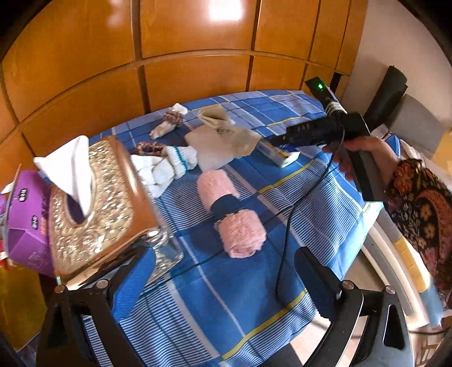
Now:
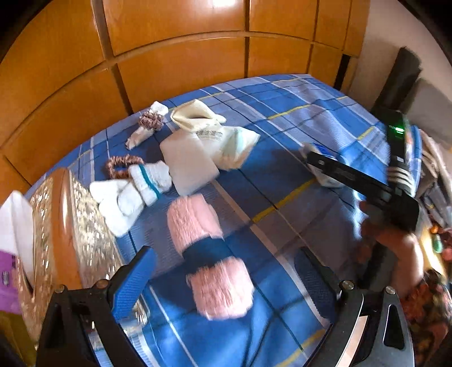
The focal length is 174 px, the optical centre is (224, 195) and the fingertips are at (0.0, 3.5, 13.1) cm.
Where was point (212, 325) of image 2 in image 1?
[235, 263]
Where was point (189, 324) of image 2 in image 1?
[215, 265]
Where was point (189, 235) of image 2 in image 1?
[218, 192]
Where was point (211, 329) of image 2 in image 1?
[234, 267]
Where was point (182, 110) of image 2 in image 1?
[207, 111]
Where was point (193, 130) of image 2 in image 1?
[214, 127]
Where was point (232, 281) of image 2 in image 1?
[252, 221]
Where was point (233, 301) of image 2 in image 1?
[254, 234]
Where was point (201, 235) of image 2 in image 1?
[227, 194]
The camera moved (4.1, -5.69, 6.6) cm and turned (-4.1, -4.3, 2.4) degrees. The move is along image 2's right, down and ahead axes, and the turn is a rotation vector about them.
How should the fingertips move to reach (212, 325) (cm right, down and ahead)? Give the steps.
Match in image 1: (235, 263)
Lens distortion: too large to triangulate
Depth by eye ≈ 13.2 cm
Right of the camera ≈ -1.1 cm
Down from the camera ≈ 12.5 cm
From the fingertips = (right, down, depth) − fingertips = (-1.1, 12.5, 13.2) − (0.0, 3.5, 13.1) = (-1.1, 9.0, 0.1) cm
Would the fingertips close on that exact spot? no
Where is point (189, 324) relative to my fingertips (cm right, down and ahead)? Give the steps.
Match in image 1: (215, 265)
Lens distortion: too large to triangulate
Depth by eye ≈ 13.3 cm
Right of the camera ≈ -3.5 cm
Down from the camera ≈ 12.7 cm
From the fingertips = (right, down, depth) − fingertips = (-3.5, 12.7, 13.3) − (0.0, 3.5, 13.1) = (-3.5, 9.2, 0.2) cm
Would the fingertips close on that exact spot? no
